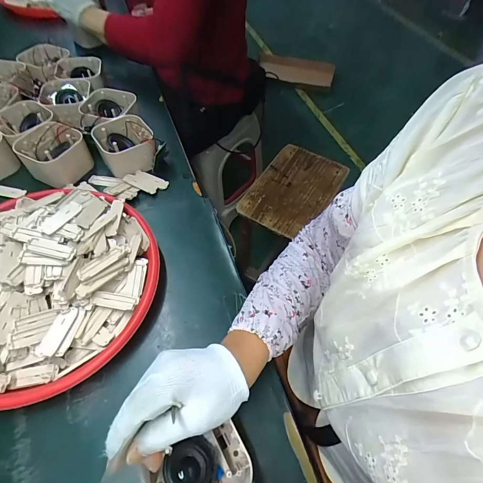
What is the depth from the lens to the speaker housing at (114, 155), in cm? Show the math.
Edge pixels: (127, 114), (145, 172)
True size across the view ≈ 10.6 cm
Apparent size = √((145 - 127)² + (172 - 114)²) = 61 px
Focal length ≈ 300 px
Depth = focal length · true size / apparent size = 300 · 10.6 / 61 = 52.1 cm
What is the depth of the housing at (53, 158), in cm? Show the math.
Edge pixels: (36, 127), (77, 182)
True size across the view ≈ 11.6 cm
Apparent size = √((77 - 36)² + (182 - 127)²) = 69 px
Depth = focal length · true size / apparent size = 300 · 11.6 / 69 = 50.4 cm
